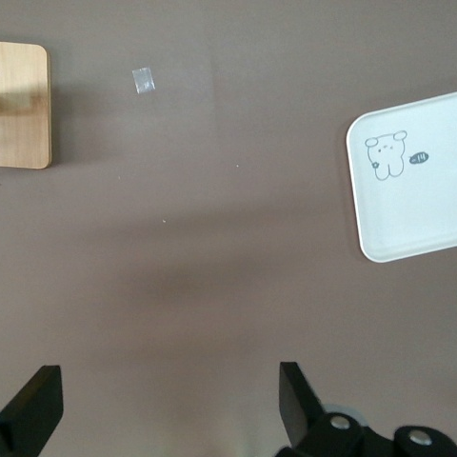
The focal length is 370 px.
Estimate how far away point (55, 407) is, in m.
0.146
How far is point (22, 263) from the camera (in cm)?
54.9
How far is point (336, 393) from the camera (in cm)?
61.1
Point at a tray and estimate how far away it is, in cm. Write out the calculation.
Location: (423, 156)
Edges: (415, 101), (447, 247)
Span in pixels = sqrt((447 - 415)**2 + (247 - 101)**2) = 149 px
Actual span ~ 22.3 cm
Distance = focal length * actual span / span in pixels = 370 * 22.3 / 149 = 55.4 cm
